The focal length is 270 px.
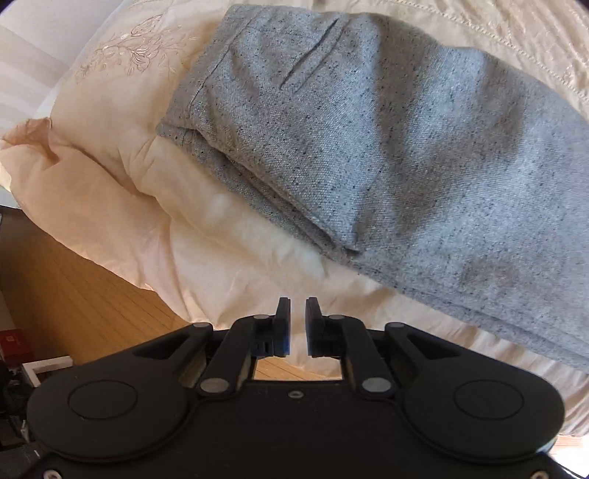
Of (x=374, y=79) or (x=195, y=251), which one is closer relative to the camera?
(x=374, y=79)

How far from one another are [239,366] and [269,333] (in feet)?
0.12

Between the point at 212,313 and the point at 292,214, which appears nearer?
the point at 292,214

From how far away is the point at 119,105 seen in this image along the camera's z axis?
0.26 m

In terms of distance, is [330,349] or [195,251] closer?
[330,349]

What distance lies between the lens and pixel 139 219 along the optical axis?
0.795 feet

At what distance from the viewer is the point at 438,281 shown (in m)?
0.17

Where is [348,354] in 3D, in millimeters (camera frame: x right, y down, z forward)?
(15, 33, 76)

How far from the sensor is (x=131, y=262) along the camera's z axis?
242 millimetres

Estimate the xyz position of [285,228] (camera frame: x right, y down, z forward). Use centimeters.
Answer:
(-0.9, -1.0, 19.8)

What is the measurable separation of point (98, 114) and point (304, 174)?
0.32m

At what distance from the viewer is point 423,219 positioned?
0.532 ft

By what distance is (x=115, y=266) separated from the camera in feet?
0.81

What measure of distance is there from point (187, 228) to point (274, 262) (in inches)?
3.34

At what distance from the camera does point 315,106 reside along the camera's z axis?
0.554 feet

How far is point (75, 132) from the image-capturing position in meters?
0.28

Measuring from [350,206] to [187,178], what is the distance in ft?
0.47

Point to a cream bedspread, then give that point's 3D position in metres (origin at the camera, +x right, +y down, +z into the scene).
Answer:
(122, 155), at (-0.197, -0.097, 0.249)

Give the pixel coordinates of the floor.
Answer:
(74, 287)
